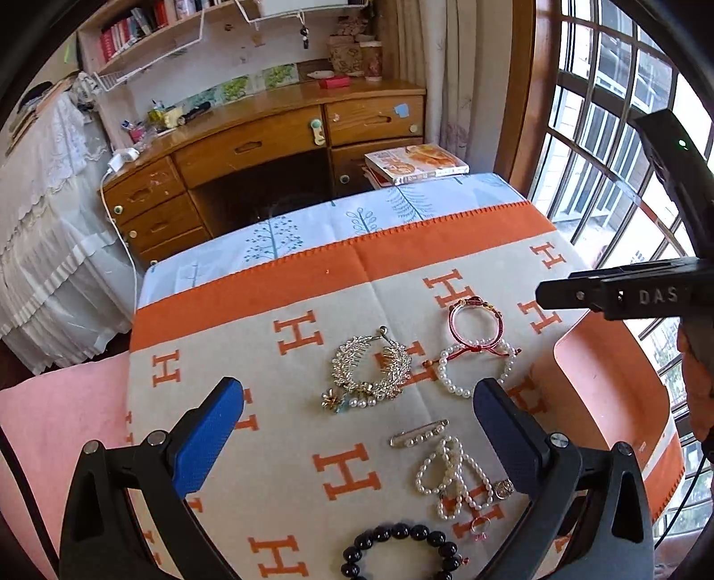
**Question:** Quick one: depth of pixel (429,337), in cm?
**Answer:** It's about 25.8 cm away.

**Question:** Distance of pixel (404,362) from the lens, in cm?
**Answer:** It's about 24.6 cm away.

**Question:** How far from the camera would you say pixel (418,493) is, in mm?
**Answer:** 178 mm.

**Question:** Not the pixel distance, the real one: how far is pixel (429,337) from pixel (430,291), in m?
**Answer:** approx 0.057 m

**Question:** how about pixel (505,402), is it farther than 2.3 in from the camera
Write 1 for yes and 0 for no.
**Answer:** 1

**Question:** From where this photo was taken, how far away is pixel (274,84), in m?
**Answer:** Close to 0.928 m.

